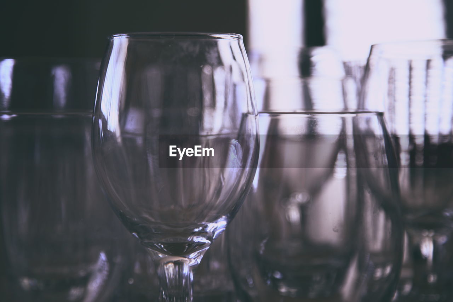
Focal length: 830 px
Operator: Looking at this photo, what's the depth of the wine glass rim seen at (176, 35) in cm?
Robot: 39.3 cm
Operator: Looking at this photo, what's the depth of the wine glass seen at (176, 143) in cm?
Robot: 39.6 cm
Operator: Looking at this photo, what's the depth of pixel (436, 78) in cm?
Robot: 52.2 cm
